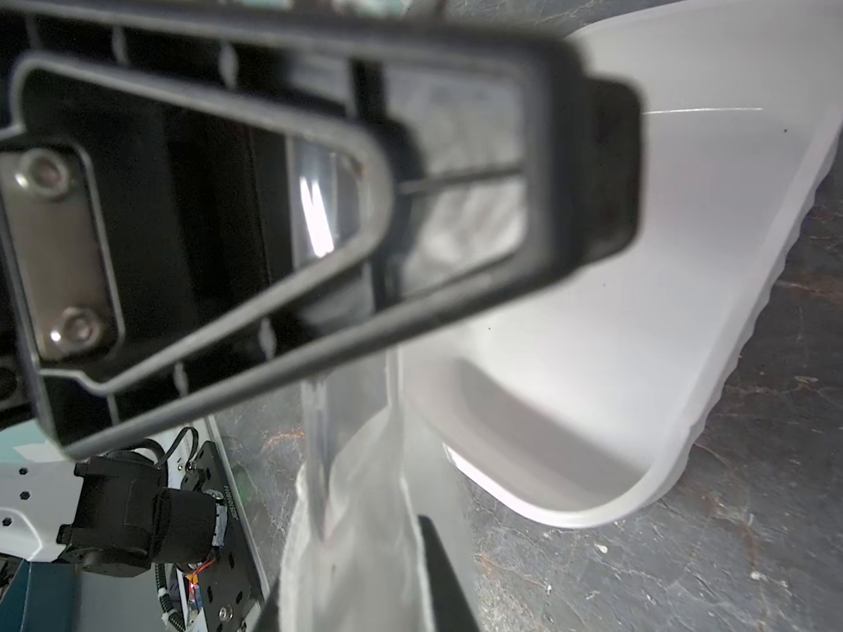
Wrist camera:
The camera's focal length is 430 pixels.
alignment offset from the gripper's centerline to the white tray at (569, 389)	right by 0.123 meters and down by 0.065 meters
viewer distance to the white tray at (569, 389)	0.256 meters
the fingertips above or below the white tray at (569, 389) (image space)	below
